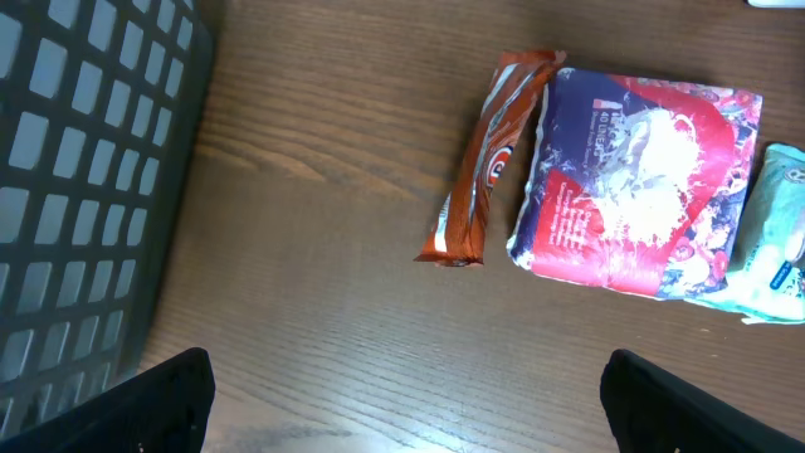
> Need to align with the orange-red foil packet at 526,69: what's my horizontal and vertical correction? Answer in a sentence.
Slide 0.084 metres right and 0.046 metres up.
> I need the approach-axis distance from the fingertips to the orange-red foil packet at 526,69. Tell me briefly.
0.235 metres or so.
